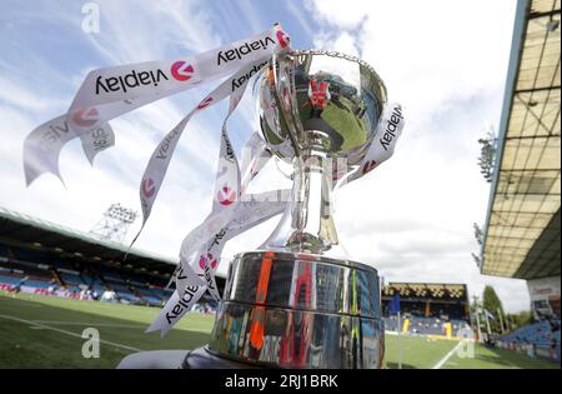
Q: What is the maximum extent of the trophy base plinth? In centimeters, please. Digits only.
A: 27.8
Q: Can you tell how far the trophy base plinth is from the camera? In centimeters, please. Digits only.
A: 66.8
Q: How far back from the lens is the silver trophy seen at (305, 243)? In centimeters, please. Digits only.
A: 74.7
